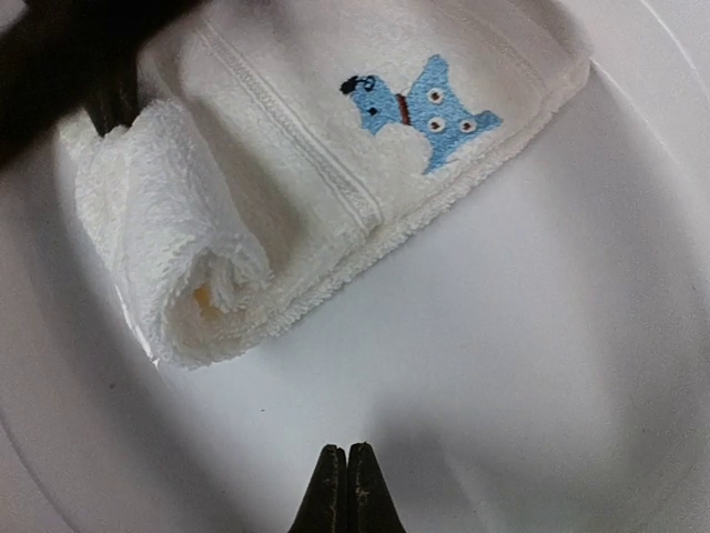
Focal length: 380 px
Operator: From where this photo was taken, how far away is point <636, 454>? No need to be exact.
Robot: 107 mm
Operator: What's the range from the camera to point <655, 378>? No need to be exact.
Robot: 111 mm
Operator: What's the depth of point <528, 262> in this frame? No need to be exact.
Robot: 119 mm
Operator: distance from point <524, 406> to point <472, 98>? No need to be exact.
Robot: 109 mm
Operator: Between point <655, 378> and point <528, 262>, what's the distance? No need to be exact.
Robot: 75 mm
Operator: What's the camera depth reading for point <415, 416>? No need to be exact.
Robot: 114 mm
